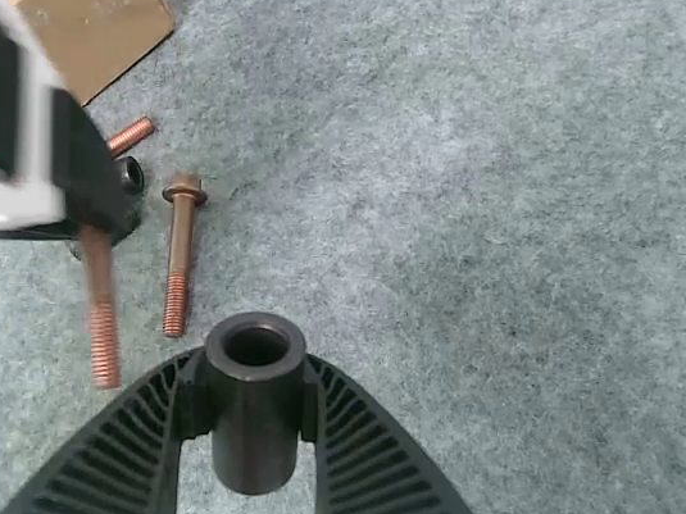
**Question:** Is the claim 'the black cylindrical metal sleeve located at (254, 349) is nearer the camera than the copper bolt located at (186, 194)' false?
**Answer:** no

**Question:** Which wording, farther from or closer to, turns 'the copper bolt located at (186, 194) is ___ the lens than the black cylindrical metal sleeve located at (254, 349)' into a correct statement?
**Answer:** farther from

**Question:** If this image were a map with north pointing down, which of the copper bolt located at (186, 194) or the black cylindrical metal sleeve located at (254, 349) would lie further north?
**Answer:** the black cylindrical metal sleeve

